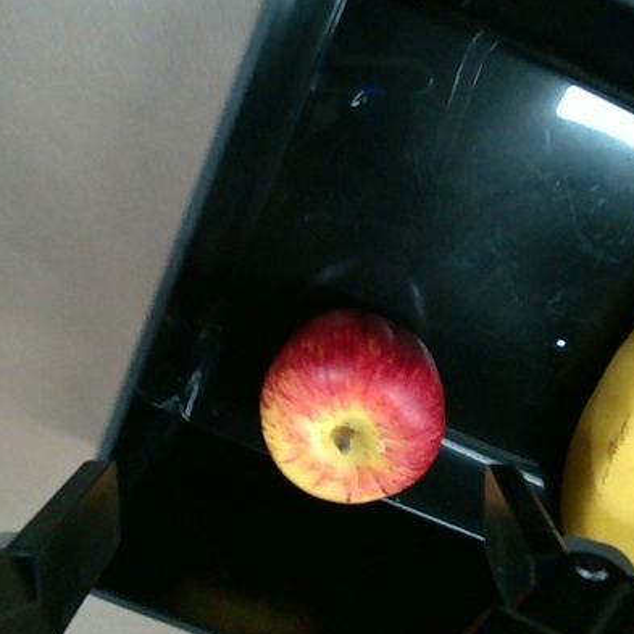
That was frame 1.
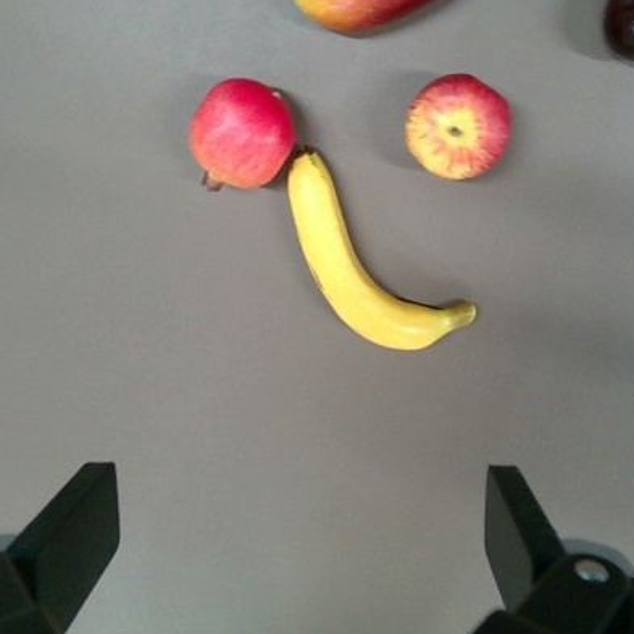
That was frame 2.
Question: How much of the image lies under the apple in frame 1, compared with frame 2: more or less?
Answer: less

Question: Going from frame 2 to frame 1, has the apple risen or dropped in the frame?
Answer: dropped

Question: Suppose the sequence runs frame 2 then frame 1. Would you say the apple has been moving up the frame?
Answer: no

